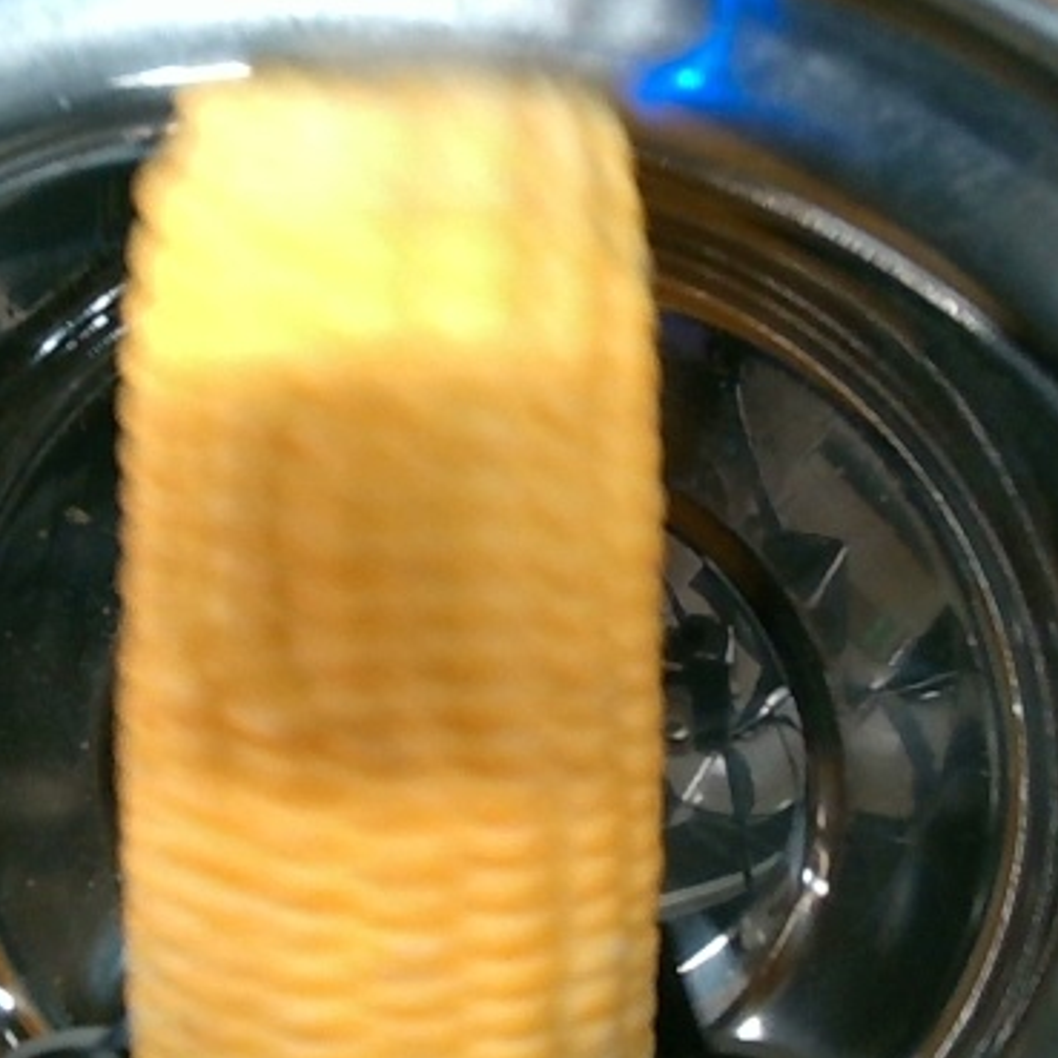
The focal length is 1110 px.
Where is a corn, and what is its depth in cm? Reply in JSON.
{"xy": [388, 399], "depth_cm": 9.6}
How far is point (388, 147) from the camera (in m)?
0.099
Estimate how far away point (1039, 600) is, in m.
0.180
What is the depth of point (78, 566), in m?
0.207
